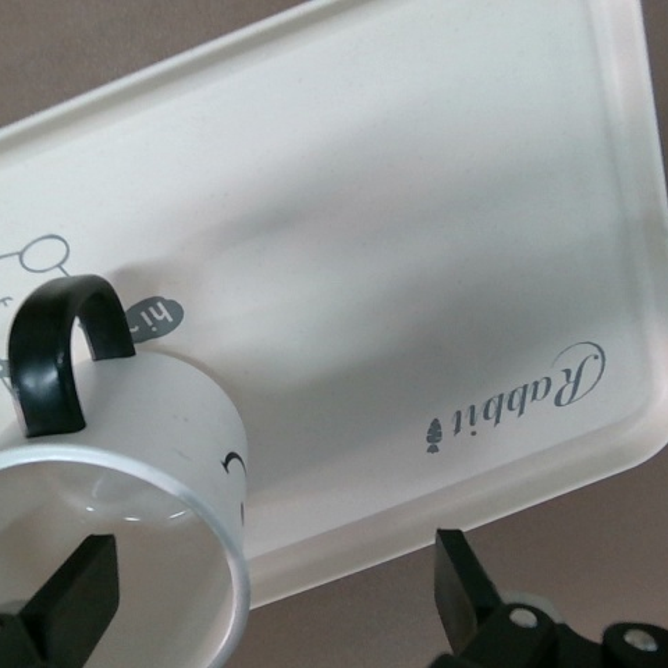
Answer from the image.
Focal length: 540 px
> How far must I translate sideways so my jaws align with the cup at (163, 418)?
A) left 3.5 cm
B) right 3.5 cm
A)
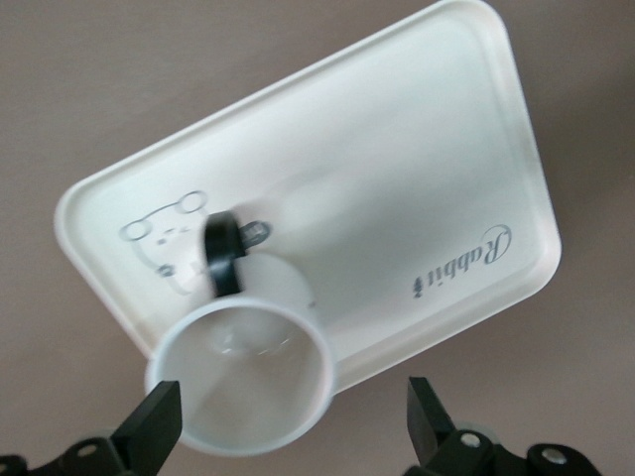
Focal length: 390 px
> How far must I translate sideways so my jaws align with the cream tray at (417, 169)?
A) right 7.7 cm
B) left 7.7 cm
A)
